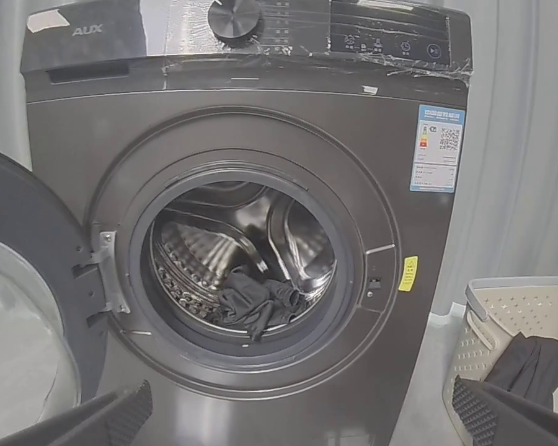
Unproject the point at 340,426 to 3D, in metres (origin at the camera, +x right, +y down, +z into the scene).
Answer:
(0.114, 0.391, 0.546)

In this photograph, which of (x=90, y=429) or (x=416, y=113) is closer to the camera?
(x=90, y=429)

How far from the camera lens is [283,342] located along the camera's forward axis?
1.701 feet

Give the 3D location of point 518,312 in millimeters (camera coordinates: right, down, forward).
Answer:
(626, 237, 702)

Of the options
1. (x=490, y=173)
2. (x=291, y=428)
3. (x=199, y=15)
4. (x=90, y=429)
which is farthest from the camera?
(x=490, y=173)

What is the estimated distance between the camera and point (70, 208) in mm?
409

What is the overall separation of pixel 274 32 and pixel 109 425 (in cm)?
38.0

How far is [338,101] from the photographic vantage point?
14.34 inches

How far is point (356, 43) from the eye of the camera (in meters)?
0.337

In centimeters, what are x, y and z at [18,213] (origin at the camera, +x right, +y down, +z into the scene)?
(-28.6, -1.1, 29.9)

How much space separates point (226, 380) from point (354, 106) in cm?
46.7

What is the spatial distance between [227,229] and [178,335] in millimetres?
297

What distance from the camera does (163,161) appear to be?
40.0 centimetres

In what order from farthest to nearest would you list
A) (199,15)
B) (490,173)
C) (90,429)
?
(490,173) → (199,15) → (90,429)

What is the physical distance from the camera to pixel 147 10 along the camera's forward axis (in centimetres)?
32.9

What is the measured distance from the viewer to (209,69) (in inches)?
13.78

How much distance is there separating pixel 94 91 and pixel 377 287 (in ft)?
1.534

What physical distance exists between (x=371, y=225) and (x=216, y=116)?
0.808 feet

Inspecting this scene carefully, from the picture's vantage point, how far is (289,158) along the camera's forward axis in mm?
398

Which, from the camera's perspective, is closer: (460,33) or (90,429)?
(90,429)

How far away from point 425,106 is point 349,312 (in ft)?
1.019

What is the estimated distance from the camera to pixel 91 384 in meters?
0.403

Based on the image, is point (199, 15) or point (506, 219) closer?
point (199, 15)
